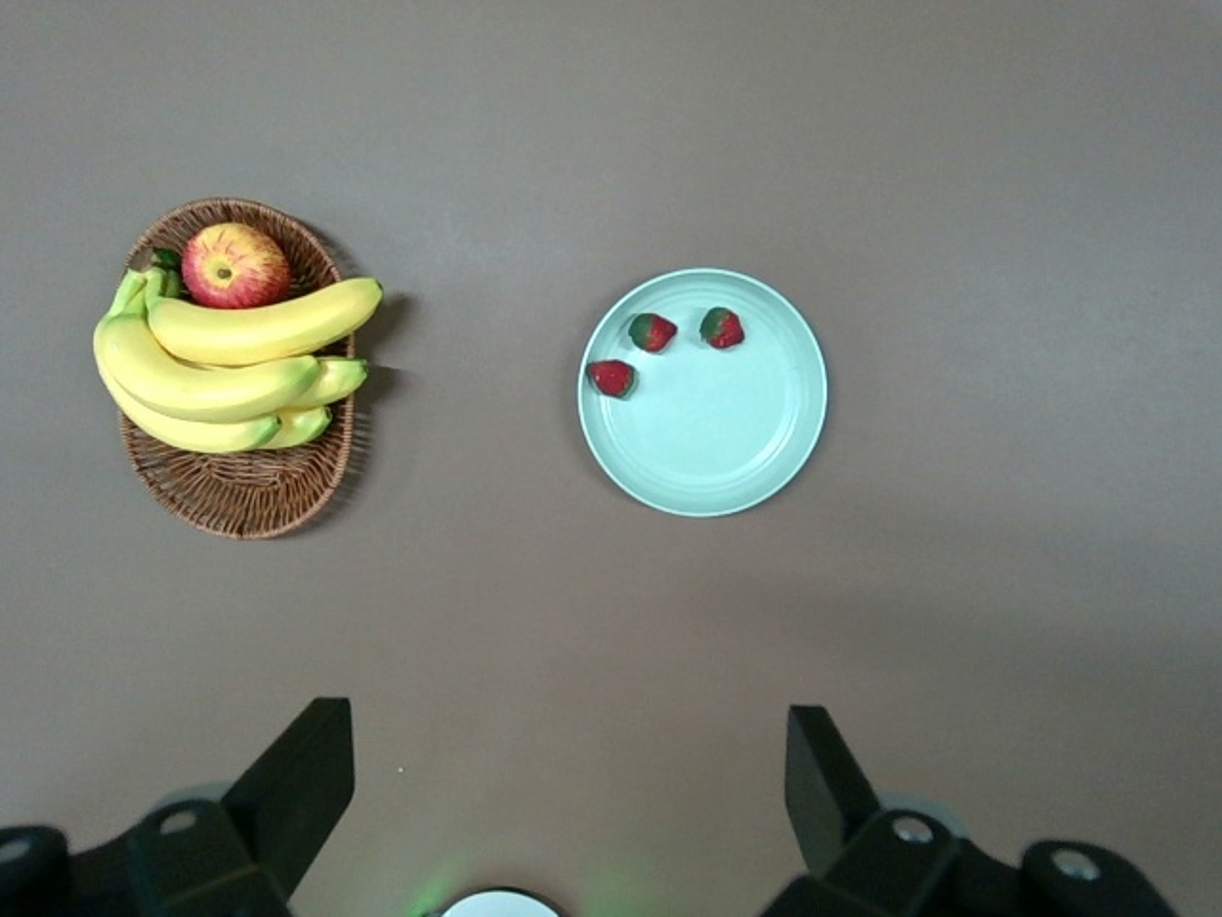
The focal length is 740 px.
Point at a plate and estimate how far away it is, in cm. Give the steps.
Location: (737, 440)
Edge pixels: (577, 392), (827, 392)
Size in the image = 827 - 577 = 250 px
True size ≈ 20.0 cm
Distance from the camera = focal length × true size / size in the image = 740 × 20.0 / 250 = 59.2 cm
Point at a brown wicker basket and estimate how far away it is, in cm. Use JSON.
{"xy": [231, 488], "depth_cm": 64.7}
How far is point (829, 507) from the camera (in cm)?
62.5
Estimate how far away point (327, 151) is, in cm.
60.9
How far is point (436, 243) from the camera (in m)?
0.61
